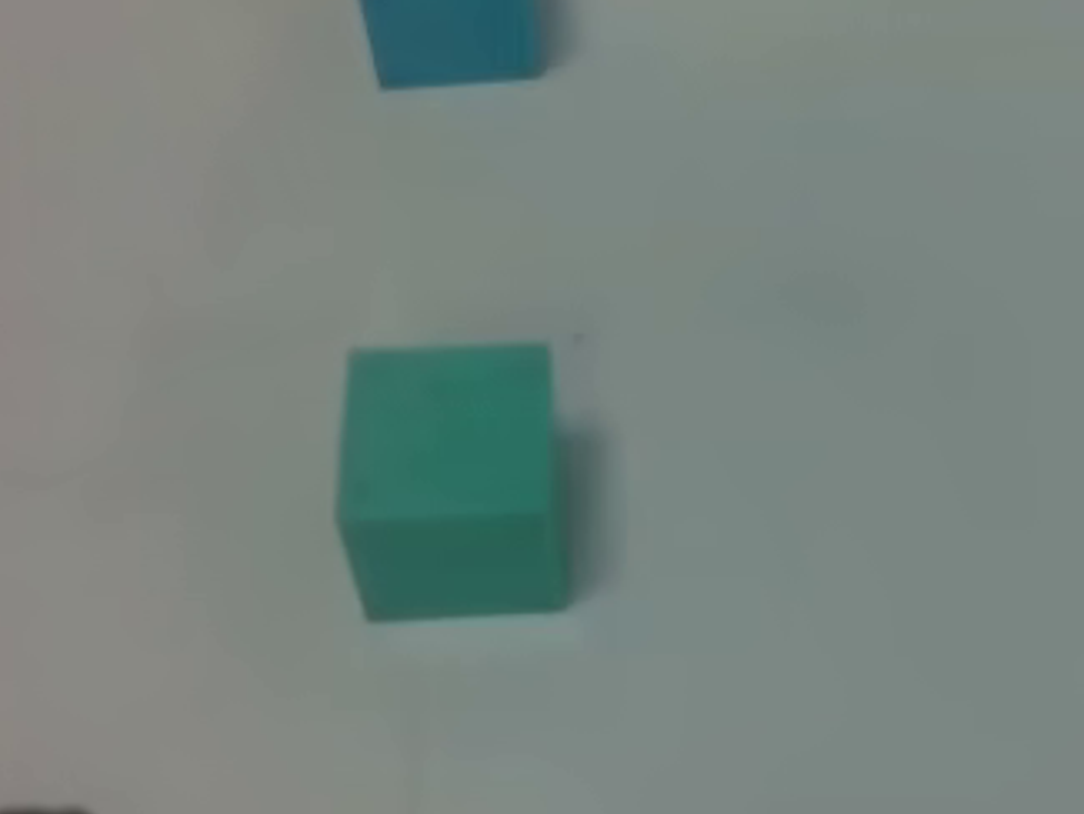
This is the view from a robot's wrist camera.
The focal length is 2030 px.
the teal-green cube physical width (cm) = 4.1
